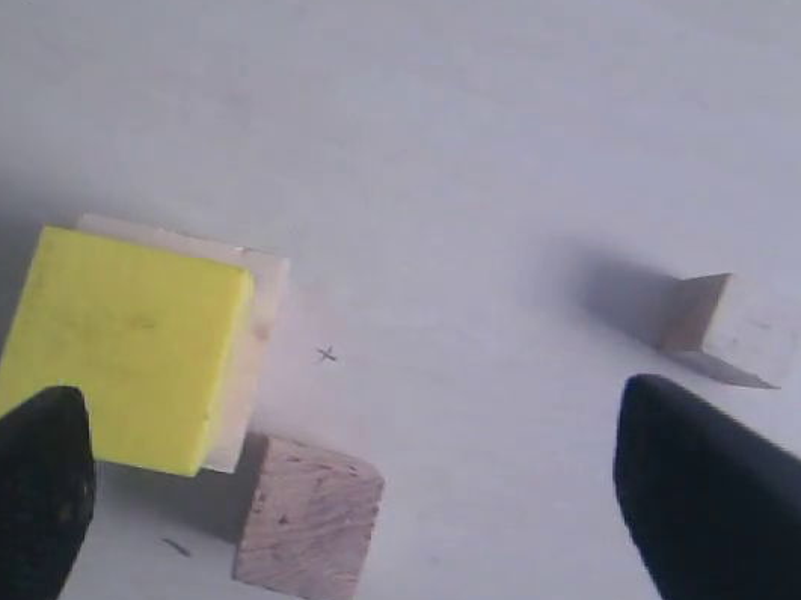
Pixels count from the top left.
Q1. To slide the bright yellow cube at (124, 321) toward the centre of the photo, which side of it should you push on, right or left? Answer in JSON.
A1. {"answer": "left"}

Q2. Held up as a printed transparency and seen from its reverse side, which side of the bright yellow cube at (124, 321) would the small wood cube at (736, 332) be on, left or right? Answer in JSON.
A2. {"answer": "left"}

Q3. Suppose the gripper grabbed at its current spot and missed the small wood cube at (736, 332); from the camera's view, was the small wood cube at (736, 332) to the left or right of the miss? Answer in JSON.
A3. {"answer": "right"}

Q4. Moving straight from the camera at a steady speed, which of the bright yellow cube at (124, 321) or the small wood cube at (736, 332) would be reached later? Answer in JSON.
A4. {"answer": "the small wood cube"}

